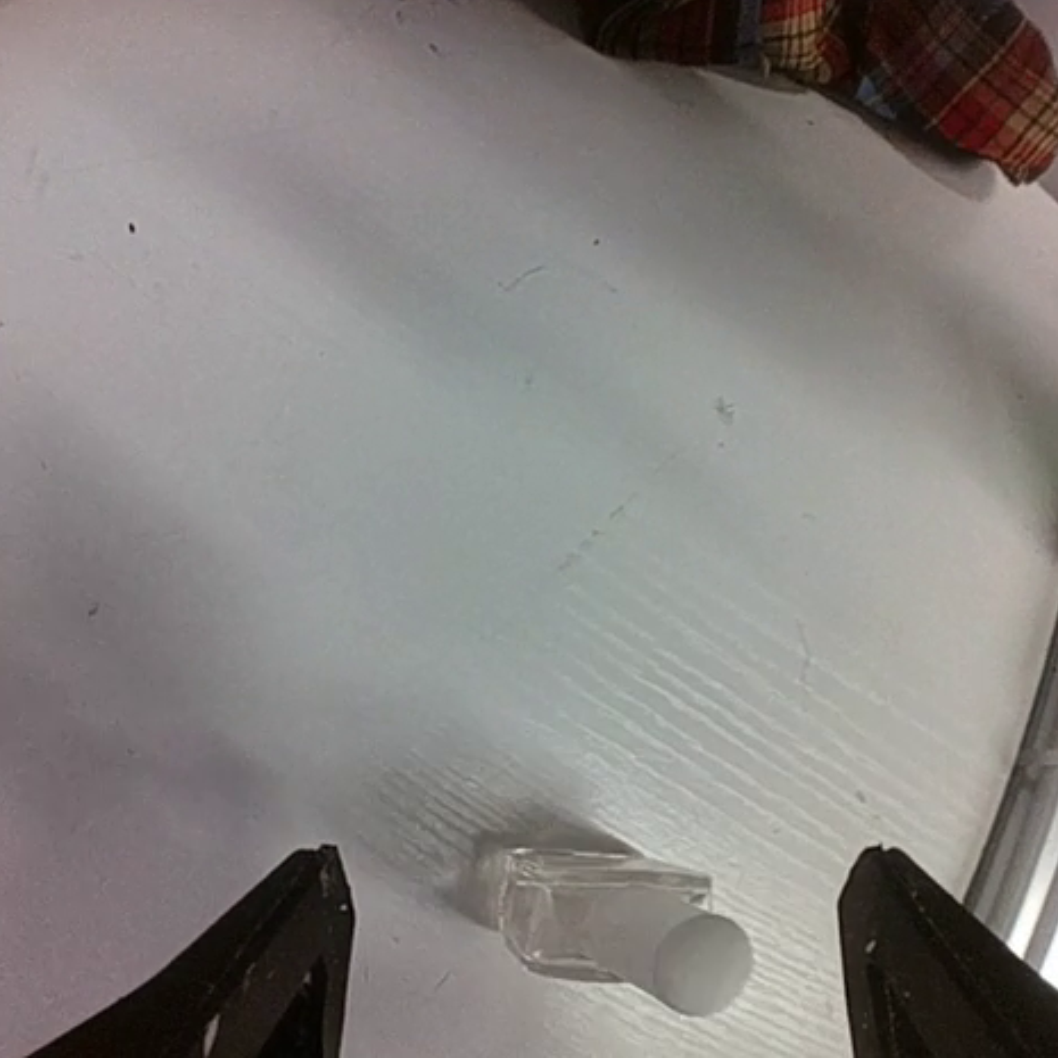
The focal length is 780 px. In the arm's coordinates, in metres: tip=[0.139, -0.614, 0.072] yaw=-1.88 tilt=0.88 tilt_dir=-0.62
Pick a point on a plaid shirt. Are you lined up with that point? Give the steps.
Plaid shirt: pixel (927, 46)
Where the gripper would land if lowered straight down: (499, 852)
Error right in the picture ≈ 0.130 m
Error up in the picture ≈ 0.258 m
Picture right, in the arm's axes = (cos(yaw), sin(yaw)) = (cos(-1.88), sin(-1.88)) = (-0.304, -0.953)
Picture up, in the arm's axes = (-sin(yaw), cos(yaw)) = (0.953, -0.304)
Move = error right × picture right + error up × picture up = 0.130 × (-0.304, -0.953) + 0.258 × (0.953, -0.304) = (0.206, -0.202) m
New position = tip + move = (0.139, -0.614) + (0.206, -0.202) = (0.345, -0.816) m
Distance to move = √(0.206² + (-0.202)²) = 0.289 m
Lined up (within 0.02 m)? 0.289 ≥ 0.02, so no
